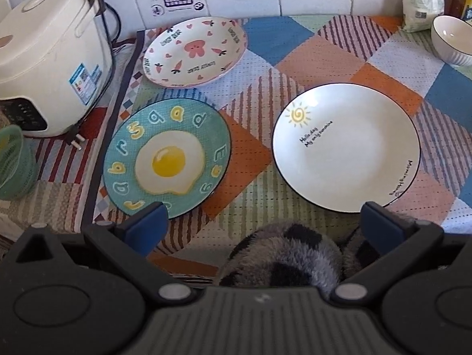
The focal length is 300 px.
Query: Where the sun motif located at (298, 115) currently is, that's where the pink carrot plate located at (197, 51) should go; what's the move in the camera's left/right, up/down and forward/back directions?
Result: right: 178 millimeters, down: 134 millimeters, back: 130 millimeters
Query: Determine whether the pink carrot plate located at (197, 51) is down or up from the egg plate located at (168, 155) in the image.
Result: up
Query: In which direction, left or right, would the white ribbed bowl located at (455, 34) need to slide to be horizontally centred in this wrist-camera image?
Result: left
